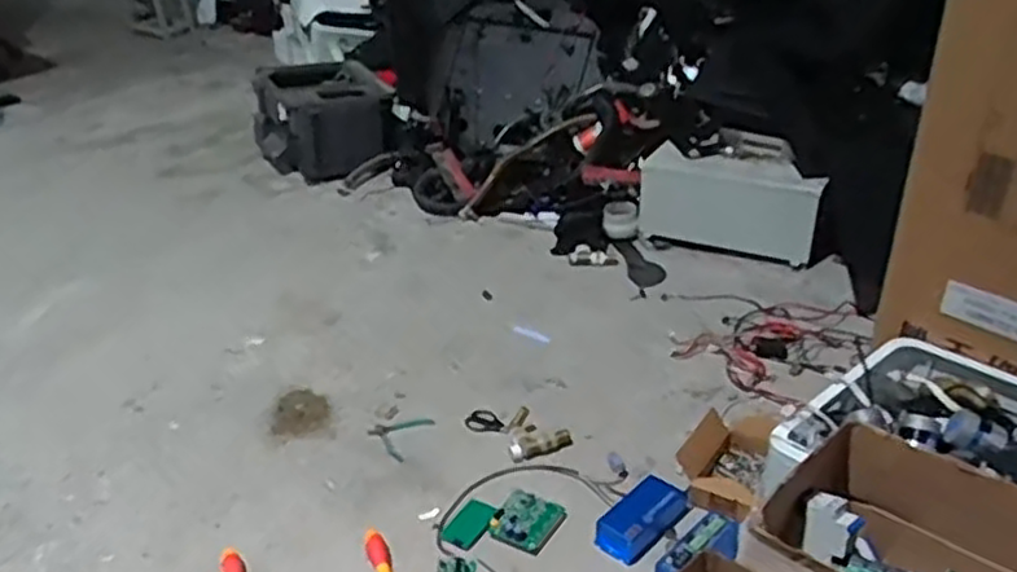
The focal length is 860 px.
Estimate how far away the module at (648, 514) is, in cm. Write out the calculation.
Edge pixels: (604, 553), (674, 485)
Actual span: about 16.3 cm
Span in pixels = sqrt((674 - 604)^2 + (553 - 485)^2) = 98 px
Distance = focal length * actual span / span in pixels = 860 * 16.3 / 98 = 143.0 cm
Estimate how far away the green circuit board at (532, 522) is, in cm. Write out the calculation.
Edge pixels: (498, 510), (554, 533)
Actual span: about 10.5 cm
Span in pixels = sqrt((554 - 498)^2 + (533 - 510)^2) = 61 px
Distance = focal length * actual span / span in pixels = 860 * 10.5 / 61 = 148.0 cm
